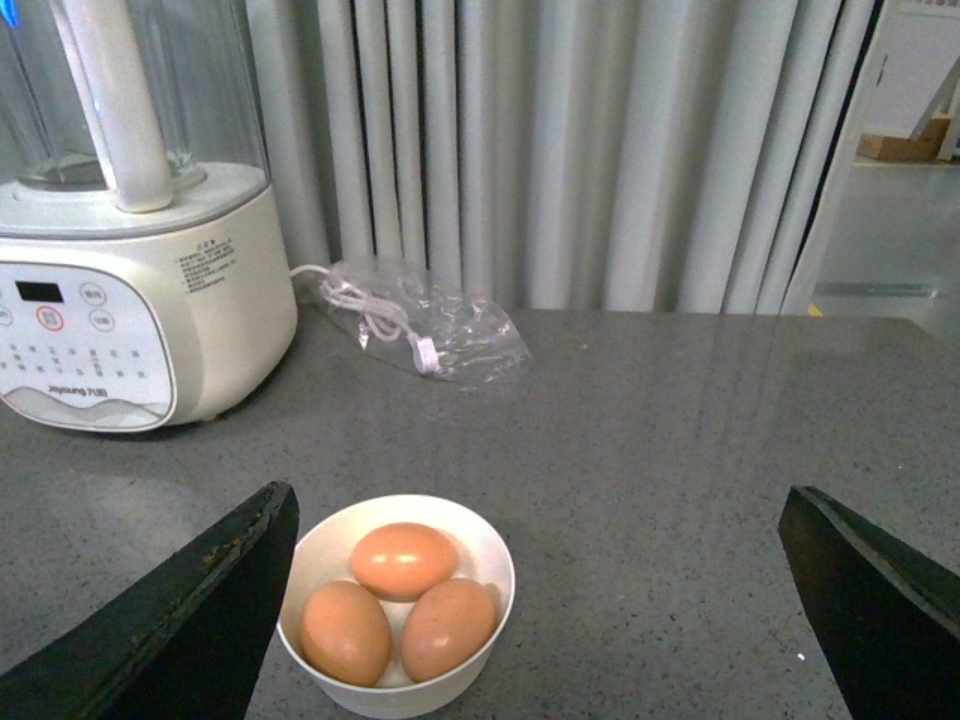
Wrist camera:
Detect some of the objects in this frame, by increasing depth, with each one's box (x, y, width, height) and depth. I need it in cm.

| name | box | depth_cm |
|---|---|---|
| brown egg | [300, 580, 92, 107] | 27.5 |
| brown egg | [400, 578, 98, 104] | 28.1 |
| brown egg | [350, 522, 108, 80] | 31.4 |
| white bowl | [278, 495, 236, 223] | 32.1 |
| white kitchen appliance | [0, 0, 296, 432] | 38.4 |
| clear plastic bag | [320, 258, 212, 126] | 58.9 |
| white power cord | [290, 264, 150, 111] | 59.2 |
| white curtain | [248, 0, 626, 312] | 62.2 |

